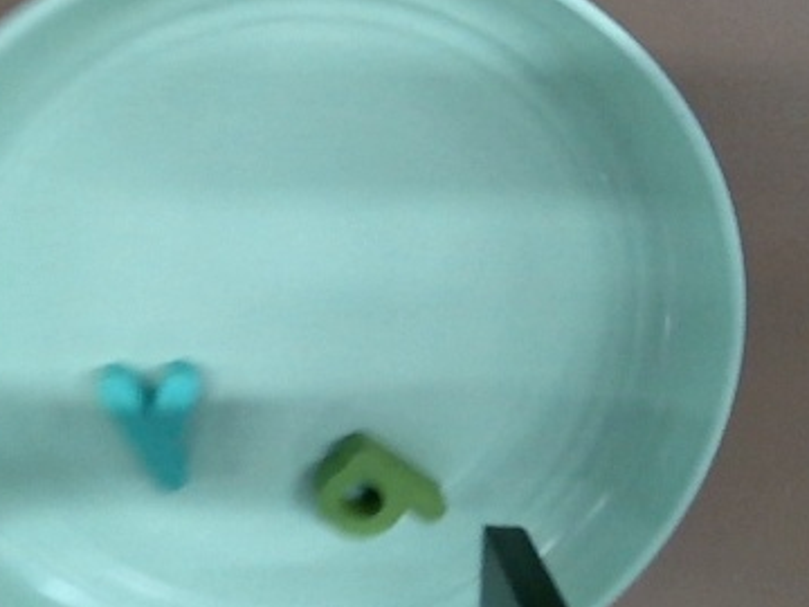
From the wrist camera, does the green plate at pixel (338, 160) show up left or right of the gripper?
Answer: Right.
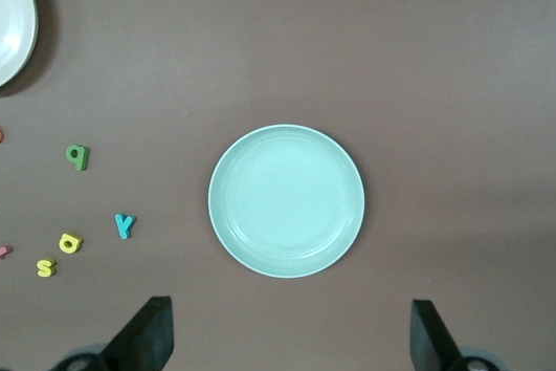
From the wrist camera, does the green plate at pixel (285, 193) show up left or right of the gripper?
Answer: Left.
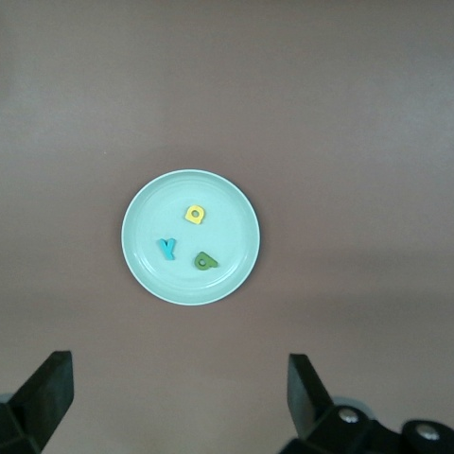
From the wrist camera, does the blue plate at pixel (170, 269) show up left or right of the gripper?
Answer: Left.
